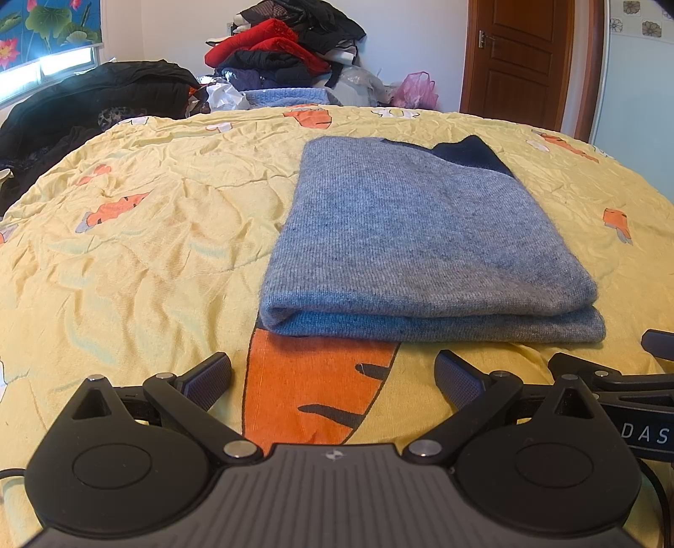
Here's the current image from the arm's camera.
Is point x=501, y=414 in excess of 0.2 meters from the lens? No
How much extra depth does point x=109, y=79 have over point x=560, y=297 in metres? 0.402 meters, approximately.
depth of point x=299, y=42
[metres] Depth: 1.412 meters.
